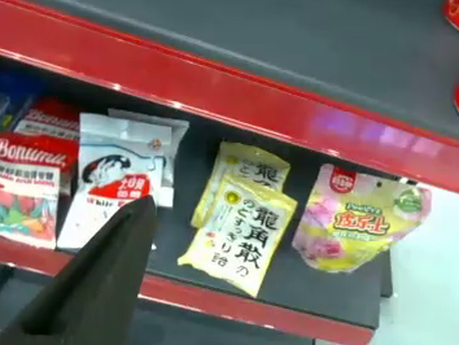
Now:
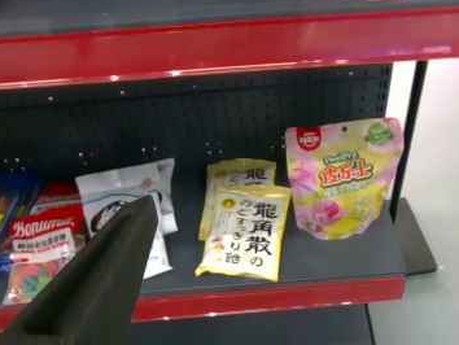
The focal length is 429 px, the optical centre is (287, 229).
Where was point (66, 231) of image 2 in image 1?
[55, 171]
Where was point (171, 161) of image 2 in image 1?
[186, 124]
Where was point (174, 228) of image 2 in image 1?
[169, 204]
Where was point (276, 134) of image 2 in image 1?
hidden
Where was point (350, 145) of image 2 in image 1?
[378, 202]
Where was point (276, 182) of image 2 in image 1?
[284, 189]
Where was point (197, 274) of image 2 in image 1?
[179, 263]
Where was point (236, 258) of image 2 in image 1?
[223, 261]
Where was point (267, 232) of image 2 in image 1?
[261, 243]
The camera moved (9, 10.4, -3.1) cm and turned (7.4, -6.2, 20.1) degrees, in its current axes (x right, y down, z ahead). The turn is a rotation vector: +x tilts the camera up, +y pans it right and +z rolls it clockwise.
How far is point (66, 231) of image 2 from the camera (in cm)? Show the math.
Same point in image 1: (55, 171)
Lens distortion: small
Without the rotation = (55, 171) rotated by (-7.4, 6.2, -20.1) degrees = (115, 298)
Disparity in y = 298 − 231 = 67 px
Pixels from centre = 298 − 229 = 69 px
Depth = (focal length × move down − pixels from centre × move ahead) ÷ disparity = (429 × 10.4 − 69 × (-3.1)) ÷ 67 = (4461.6 − (-213.9)) ÷ 67 = 4675.5 ÷ 67 = 69.8 cm
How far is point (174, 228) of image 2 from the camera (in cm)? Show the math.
Same point in image 1: (169, 204)
Lens distortion: small
Without the rotation = (169, 204) rotated by (-7.4, 6.2, -20.1) degrees = (224, 292)
Disparity in y = 292 − 228 = 64 px
Pixels from centre = 292 − 229 = 63 px
Depth = (focal length × move down − pixels from centre × move ahead) ÷ disparity = (429 × 10.4 − 63 × (-3.1)) ÷ 64 = (4461.6 − (-195.3)) ÷ 64 = 4656.9 ÷ 64 = 72.8 cm
